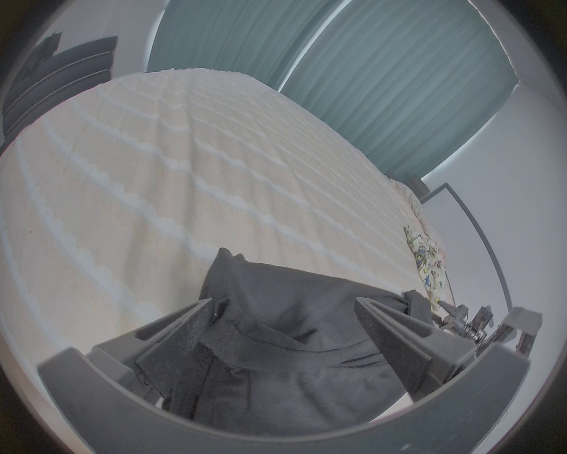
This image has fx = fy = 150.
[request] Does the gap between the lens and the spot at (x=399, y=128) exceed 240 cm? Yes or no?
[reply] No.
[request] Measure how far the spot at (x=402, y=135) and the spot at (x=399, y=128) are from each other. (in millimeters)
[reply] 90 mm.
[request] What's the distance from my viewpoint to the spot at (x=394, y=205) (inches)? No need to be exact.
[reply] 29 in.
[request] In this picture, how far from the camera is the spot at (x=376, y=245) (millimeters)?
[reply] 349 mm.
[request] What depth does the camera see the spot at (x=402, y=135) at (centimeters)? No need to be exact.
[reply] 115 cm.
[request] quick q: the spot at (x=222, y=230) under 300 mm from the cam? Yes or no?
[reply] Yes.
